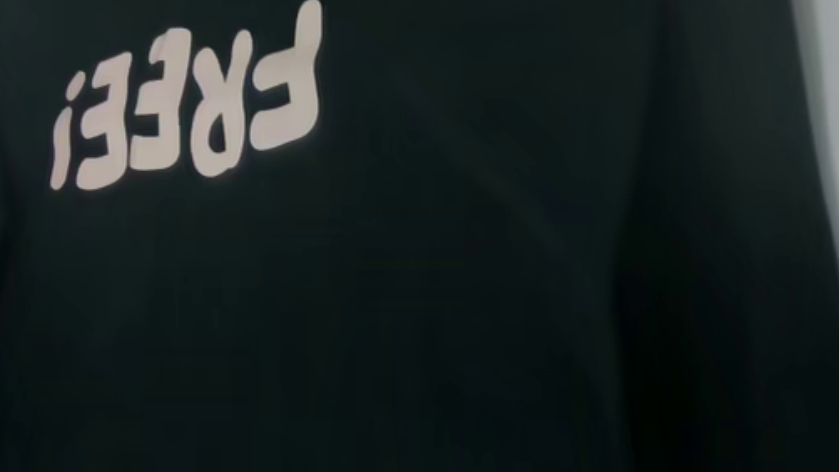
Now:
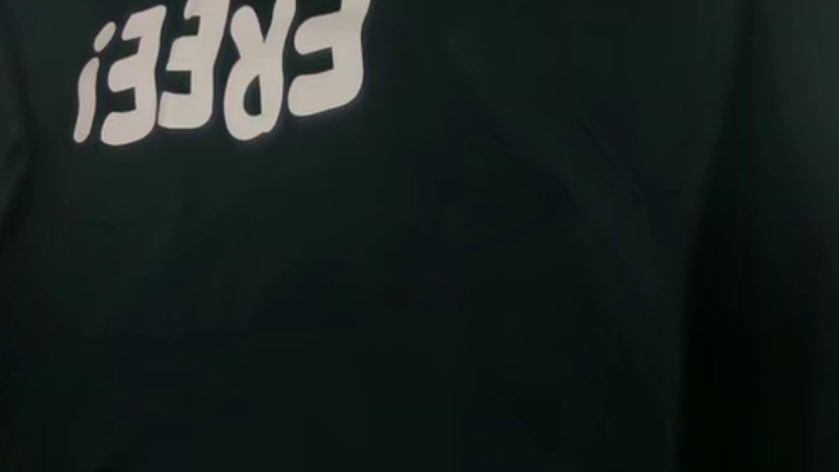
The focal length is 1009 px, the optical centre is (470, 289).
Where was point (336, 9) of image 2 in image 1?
[290, 46]
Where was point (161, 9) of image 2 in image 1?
[127, 56]
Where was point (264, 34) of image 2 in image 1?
[225, 74]
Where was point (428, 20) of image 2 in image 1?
[375, 52]
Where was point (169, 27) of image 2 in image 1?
[136, 73]
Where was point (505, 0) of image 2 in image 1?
[445, 29]
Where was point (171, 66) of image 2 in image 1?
[139, 110]
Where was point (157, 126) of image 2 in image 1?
[129, 169]
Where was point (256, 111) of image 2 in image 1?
[221, 148]
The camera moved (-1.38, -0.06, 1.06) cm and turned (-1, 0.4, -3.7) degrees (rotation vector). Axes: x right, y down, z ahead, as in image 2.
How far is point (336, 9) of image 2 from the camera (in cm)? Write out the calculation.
In image 1: (290, 46)
Lens distortion: small
Corrected for the turn = (290, 46) rotated by (1, -0.4, 3.7) degrees = (299, 16)
Parallax in x = 299 - 336 = -37 px
Pixels from centre = 299 - 470 = -171 px
Depth = (focal length × move right - pixels from centre × move ahead) / parallax = (1009 × (-1.38) - (-171) × 1.06) / (-37) = (-1392.42 - (-181.26)) / (-37) = -1211.16 / (-37) = 32.7 cm
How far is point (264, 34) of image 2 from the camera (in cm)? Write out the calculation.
In image 1: (225, 74)
Lens distortion: small
Corrected for the turn = (225, 74) rotated by (1, -0.4, 3.7) degrees = (232, 39)
Parallax in x = 232 - 264 = -32 px
Pixels from centre = 232 - 470 = -238 px
Depth = (focal length × move right - pixels from centre × move ahead) / parallax = (1009 × (-1.38) - (-238) × 1.06) / (-32) = (-1392.42 - (-252.28)) / (-32) = -1140.14 / (-32) = 35.6 cm
